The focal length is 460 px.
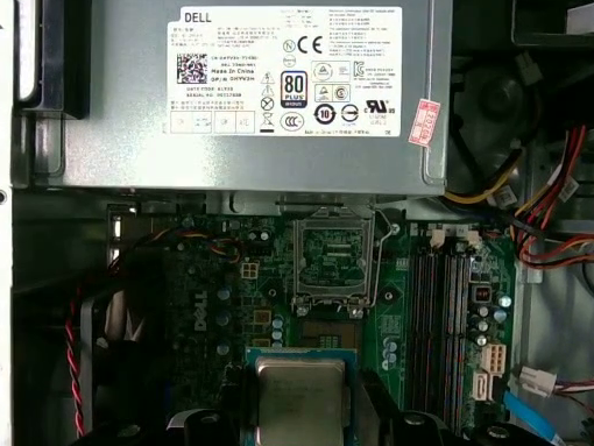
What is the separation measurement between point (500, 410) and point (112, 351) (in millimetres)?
242

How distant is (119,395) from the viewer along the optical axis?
18.7 cm

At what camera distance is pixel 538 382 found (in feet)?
0.969

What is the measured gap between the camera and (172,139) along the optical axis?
154mm

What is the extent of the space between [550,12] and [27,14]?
17.0cm

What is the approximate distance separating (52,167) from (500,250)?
0.850ft

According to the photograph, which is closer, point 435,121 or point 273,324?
point 435,121

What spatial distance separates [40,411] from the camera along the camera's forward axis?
152 mm

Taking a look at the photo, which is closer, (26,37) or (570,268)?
(26,37)

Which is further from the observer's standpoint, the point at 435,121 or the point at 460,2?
the point at 460,2

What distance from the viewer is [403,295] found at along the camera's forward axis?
0.978 ft

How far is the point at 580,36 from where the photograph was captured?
15.8 centimetres

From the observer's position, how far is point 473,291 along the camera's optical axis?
29.2 cm

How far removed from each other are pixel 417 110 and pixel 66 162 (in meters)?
0.119

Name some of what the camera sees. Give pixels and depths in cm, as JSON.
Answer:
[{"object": "power supply box", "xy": [124, 69], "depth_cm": 15.4}, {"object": "cpu", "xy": [298, 404], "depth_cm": 15.7}, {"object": "motherboard", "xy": [263, 303], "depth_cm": 29.5}, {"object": "white paper label", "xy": [283, 69], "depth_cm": 15.4}]

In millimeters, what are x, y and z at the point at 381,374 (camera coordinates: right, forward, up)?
(55, 298, -99)

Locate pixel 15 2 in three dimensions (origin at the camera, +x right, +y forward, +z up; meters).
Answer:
(-0.086, 0.140, 0.067)

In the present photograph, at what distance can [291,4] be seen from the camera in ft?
0.505
